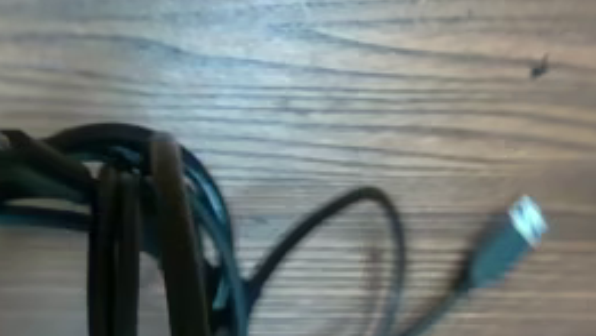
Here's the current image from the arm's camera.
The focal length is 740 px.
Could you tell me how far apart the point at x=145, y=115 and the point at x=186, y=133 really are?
It comes to 17 mm.
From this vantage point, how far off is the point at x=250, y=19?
I'd say 288 mm.
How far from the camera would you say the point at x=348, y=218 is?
Around 304 mm.
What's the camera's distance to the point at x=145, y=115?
Depth: 281 mm.
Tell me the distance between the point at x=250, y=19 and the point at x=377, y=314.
Roughly 130 mm.
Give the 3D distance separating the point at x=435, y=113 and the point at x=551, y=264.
About 84 mm.
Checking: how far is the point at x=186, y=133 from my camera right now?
It's 286 mm away.
